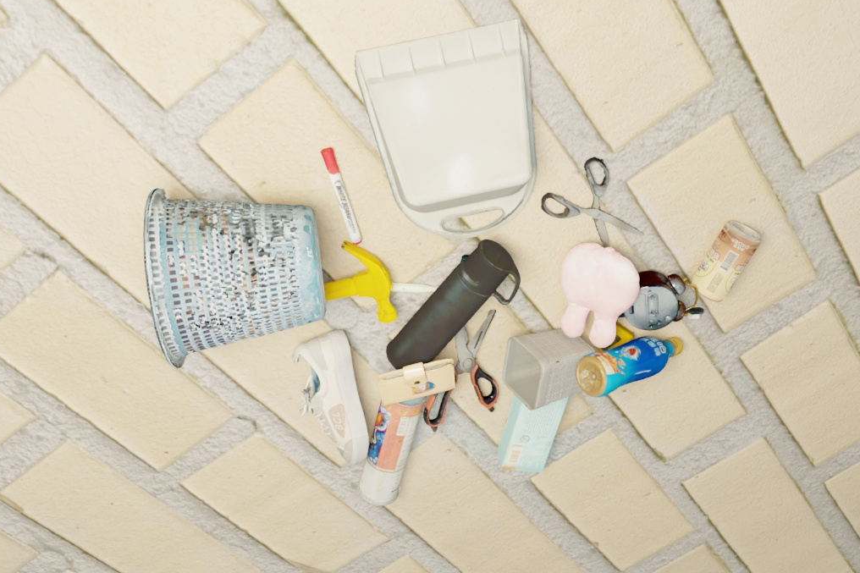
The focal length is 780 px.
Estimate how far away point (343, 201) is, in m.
1.056
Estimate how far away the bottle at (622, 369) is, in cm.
120.3
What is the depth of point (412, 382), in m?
1.145
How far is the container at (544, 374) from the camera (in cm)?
120.0
